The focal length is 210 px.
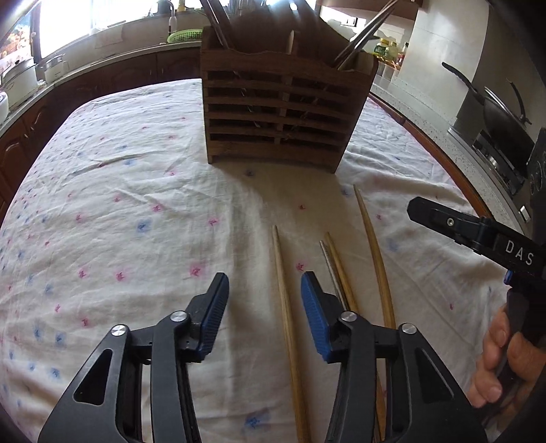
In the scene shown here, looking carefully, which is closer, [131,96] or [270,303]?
[270,303]

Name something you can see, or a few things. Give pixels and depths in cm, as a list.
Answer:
- darker wooden chopstick [341,269]: 14.6 cm
- flowered tablecloth [119,204]: 15.8 cm
- long curved bamboo stick [374,252]: 16.0 cm
- slatted wooden utensil holder [283,109]: 16.2 cm

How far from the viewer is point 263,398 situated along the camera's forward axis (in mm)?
90

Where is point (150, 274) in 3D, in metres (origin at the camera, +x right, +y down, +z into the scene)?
(-0.077, 0.035, 0.127)

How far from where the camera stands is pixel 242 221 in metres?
0.164

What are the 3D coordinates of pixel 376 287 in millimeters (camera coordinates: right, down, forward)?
(89, 49, 142)

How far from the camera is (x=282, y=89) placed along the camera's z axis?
0.481 ft

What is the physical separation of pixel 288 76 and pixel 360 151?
168mm

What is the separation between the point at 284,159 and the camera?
21.9 cm

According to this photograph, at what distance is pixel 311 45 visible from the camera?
5.89 inches

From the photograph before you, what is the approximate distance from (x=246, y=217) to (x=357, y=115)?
0.459ft

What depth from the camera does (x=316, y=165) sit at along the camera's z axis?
0.223 meters

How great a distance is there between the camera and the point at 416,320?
125 millimetres

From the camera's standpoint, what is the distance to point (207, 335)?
71mm

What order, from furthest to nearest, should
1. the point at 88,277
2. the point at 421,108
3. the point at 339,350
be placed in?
the point at 421,108, the point at 88,277, the point at 339,350

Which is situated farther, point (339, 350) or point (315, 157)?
point (315, 157)

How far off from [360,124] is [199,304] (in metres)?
0.383

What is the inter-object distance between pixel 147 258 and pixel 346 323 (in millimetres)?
132
